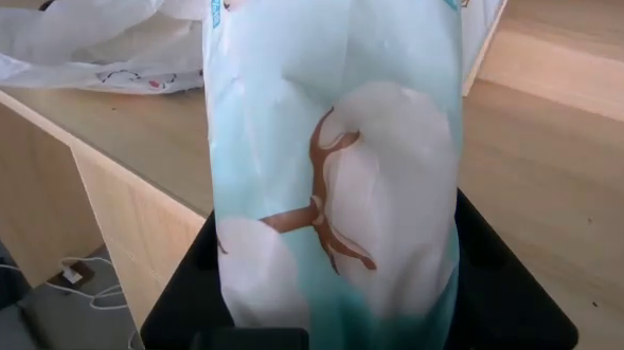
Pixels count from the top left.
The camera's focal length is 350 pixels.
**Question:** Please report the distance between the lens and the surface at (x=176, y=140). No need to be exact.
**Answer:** Around 34 centimetres

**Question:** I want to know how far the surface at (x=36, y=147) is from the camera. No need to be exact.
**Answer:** Around 108 centimetres

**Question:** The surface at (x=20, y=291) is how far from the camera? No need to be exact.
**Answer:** Around 114 centimetres

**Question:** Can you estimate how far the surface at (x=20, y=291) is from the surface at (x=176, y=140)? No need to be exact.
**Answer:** Around 123 centimetres

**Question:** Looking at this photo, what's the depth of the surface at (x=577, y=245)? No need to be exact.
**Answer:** Around 29 centimetres

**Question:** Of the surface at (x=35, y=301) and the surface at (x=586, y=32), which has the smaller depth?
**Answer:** The surface at (x=586, y=32)

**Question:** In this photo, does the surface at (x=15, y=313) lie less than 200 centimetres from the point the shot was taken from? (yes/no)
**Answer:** Yes

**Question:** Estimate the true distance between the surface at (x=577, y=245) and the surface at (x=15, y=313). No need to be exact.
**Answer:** Around 146 centimetres

